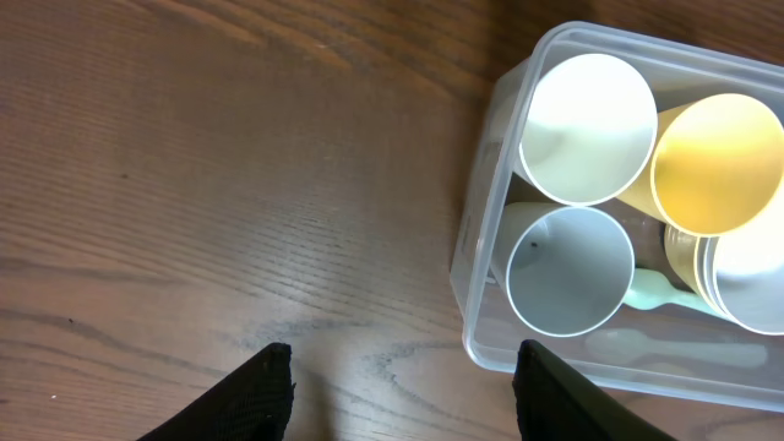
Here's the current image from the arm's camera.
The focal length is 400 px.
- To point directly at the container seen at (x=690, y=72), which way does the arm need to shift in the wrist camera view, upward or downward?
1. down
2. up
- 2
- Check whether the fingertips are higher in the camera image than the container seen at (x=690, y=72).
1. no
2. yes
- 1
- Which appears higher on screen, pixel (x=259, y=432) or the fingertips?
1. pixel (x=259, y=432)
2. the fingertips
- 2
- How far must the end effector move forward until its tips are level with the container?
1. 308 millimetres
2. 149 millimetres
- 2
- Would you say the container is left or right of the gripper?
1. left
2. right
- 2
